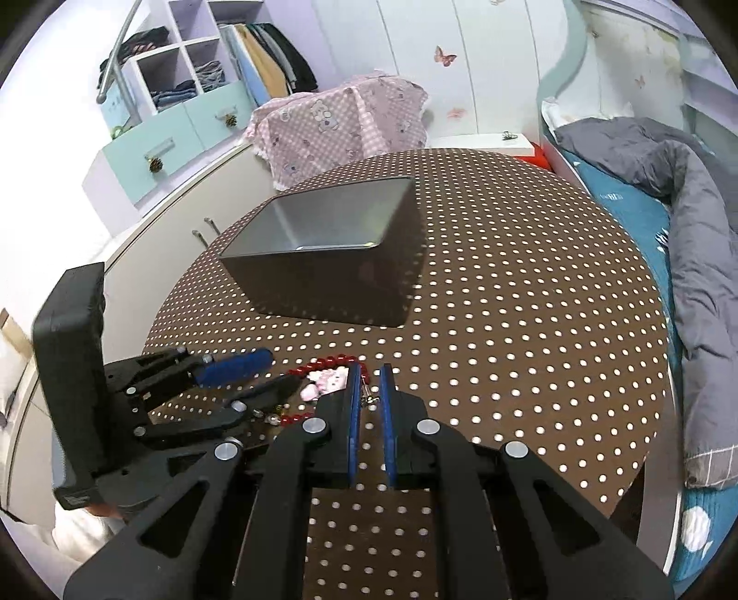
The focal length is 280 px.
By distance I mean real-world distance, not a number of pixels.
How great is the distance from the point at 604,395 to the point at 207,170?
107.2 centimetres

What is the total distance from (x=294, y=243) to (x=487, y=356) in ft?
0.450

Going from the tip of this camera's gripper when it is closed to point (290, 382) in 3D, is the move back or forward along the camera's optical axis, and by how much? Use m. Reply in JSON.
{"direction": "forward", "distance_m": 0.046}

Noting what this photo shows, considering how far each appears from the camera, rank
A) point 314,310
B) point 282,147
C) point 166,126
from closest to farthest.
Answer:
1. point 314,310
2. point 166,126
3. point 282,147

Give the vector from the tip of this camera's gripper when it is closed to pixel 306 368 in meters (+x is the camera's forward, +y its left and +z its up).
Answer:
(0.054, 0.042, -0.008)

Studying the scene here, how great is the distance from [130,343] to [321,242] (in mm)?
753

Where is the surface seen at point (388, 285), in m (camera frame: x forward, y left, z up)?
(0.169, -0.012, 0.009)

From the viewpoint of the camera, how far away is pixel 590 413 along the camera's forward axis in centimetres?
11.0

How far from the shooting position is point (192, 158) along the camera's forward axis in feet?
2.606

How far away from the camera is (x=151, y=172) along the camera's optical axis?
0.652m

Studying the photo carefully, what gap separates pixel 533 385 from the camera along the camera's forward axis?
0.443 ft

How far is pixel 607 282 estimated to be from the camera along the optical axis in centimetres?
16.0

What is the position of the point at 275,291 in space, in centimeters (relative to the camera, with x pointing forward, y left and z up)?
(20.8, 7.0, 0.7)

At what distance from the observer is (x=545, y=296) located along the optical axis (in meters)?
0.172

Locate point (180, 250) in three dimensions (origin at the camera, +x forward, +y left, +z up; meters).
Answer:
(0.720, 0.568, 0.152)

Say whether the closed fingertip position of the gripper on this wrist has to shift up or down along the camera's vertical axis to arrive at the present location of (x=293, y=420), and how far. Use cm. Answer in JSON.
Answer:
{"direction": "down", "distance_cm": 3.7}

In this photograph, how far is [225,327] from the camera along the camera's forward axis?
24.7 centimetres

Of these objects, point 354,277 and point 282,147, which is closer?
point 354,277

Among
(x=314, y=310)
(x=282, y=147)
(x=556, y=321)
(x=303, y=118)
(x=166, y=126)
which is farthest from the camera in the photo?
(x=282, y=147)

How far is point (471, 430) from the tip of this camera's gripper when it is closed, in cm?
6.1

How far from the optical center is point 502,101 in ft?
3.750

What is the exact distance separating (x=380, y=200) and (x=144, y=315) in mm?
769

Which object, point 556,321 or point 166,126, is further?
point 166,126

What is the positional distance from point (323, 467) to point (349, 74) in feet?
5.826

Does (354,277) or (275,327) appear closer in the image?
(354,277)

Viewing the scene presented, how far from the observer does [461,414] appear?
138 millimetres

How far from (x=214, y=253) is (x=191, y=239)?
51.1 cm
